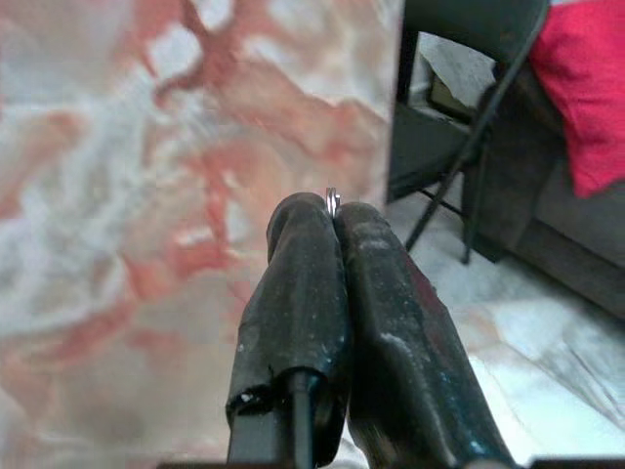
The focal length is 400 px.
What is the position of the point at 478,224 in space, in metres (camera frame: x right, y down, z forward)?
(0.460, -0.004, 1.075)

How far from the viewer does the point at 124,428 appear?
0.322 m

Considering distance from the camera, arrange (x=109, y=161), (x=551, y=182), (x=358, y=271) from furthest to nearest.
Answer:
(x=551, y=182), (x=109, y=161), (x=358, y=271)

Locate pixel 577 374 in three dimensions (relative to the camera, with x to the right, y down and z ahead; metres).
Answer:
(0.595, 0.333, 0.865)

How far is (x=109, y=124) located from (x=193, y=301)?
147 millimetres

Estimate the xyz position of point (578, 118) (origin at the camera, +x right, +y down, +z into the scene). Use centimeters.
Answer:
(50.9, -20.2, 74.1)

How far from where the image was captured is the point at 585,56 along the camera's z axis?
0.711 m

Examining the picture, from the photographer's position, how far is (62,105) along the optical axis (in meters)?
0.188

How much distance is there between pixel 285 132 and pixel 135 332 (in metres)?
0.179

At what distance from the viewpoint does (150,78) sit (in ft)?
0.676

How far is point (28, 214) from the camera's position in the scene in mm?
201

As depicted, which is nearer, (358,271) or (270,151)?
(358,271)

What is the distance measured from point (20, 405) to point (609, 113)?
0.918m

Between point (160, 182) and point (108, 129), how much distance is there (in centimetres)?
4.2

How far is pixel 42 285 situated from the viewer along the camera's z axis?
223 millimetres

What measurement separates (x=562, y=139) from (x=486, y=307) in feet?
1.441

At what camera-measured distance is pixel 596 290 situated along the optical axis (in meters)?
0.884

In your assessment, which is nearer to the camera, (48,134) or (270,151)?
(48,134)

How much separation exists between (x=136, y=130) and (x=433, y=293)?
198 millimetres

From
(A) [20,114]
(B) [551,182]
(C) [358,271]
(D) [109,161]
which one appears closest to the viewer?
(C) [358,271]

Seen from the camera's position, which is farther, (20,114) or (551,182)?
(551,182)

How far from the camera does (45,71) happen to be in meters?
0.178

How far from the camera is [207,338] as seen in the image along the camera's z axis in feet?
1.080
